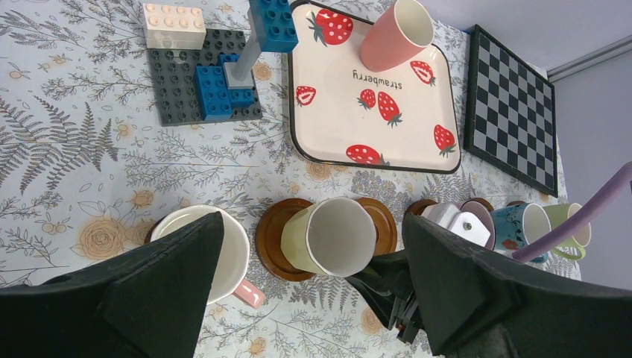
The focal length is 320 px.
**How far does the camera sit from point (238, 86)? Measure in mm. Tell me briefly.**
About 398 millimetres from the camera.

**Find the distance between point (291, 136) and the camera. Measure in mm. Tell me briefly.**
About 455 millimetres.

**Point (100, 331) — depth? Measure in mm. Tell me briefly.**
Close to 62 millimetres.

